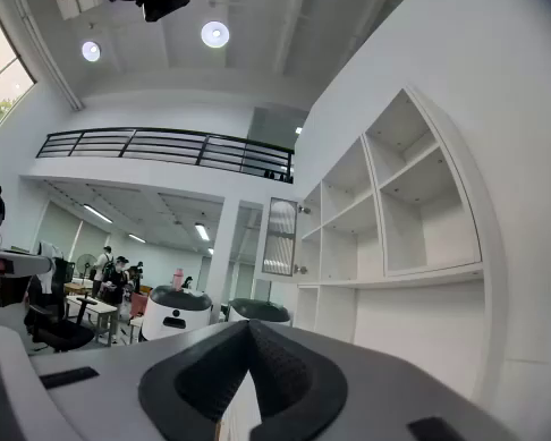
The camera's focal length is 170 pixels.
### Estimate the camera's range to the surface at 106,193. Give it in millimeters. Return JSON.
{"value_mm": 2845}

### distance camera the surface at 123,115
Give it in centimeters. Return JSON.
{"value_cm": 290.7}

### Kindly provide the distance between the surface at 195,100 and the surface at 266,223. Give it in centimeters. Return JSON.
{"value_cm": 404.3}

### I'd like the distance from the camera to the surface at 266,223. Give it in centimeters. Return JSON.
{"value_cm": 121.1}

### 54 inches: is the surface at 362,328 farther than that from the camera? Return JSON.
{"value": false}

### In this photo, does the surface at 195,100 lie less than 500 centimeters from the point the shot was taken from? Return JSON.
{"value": true}

